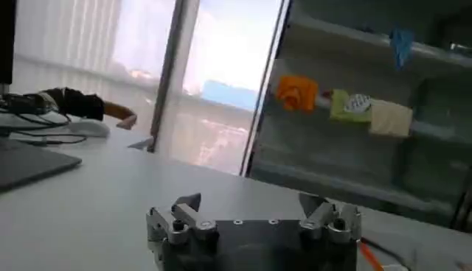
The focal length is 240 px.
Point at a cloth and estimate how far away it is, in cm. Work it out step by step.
Pixel: (392, 115)
Endpoints: (371, 116), (411, 120)
Apparent span = √((411 − 371)² + (120 − 116)²) = 40 px
Real span ≈ 19.5 cm
Depth = focal length × real span ÷ apparent span = 240 × 19.5 ÷ 40 = 117.0 cm
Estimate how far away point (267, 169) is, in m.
1.169
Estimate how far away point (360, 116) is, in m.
1.126
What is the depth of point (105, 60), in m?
1.797
